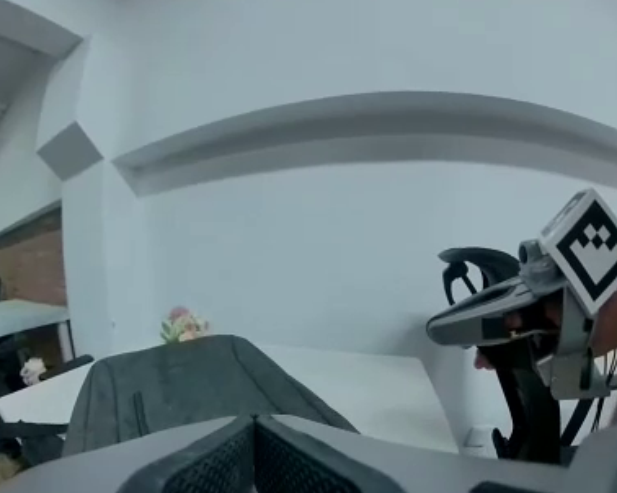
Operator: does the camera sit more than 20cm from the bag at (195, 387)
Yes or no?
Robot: Yes.
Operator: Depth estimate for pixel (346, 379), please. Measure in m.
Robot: 0.473m.
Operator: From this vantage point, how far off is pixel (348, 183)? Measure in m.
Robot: 0.831m.
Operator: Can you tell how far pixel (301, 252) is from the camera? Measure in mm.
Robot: 849mm.
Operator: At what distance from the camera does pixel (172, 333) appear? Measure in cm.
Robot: 58.9cm.
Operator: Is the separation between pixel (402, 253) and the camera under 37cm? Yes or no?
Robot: No.
